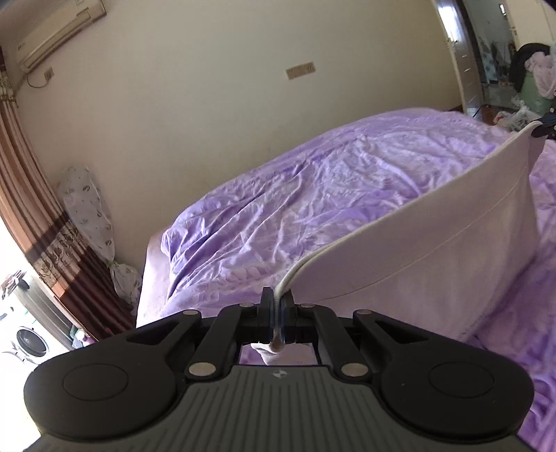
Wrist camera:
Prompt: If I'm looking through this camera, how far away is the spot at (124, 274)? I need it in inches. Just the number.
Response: 67

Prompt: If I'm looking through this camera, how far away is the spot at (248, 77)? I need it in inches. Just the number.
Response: 66

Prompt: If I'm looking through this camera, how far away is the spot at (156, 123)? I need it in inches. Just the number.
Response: 63

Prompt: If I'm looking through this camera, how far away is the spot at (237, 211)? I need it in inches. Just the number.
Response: 35

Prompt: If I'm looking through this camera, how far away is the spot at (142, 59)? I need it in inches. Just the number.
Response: 54

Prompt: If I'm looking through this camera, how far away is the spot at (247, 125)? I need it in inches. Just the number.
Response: 72

